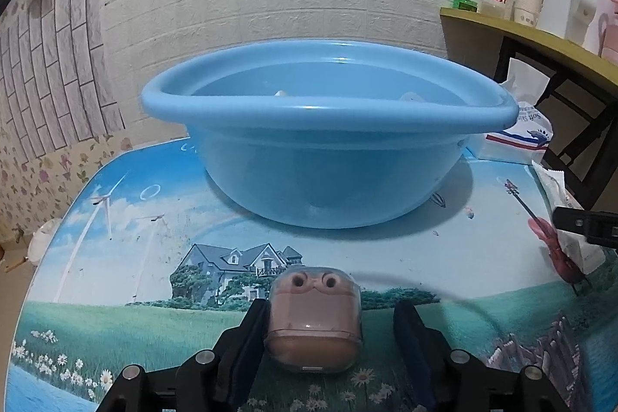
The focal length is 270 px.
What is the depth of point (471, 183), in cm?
22.1
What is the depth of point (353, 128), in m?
0.073
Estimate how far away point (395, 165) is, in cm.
11.0
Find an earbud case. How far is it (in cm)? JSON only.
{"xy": [313, 324], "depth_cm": 9.5}
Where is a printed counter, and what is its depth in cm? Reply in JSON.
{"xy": [118, 333], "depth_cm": 10.7}
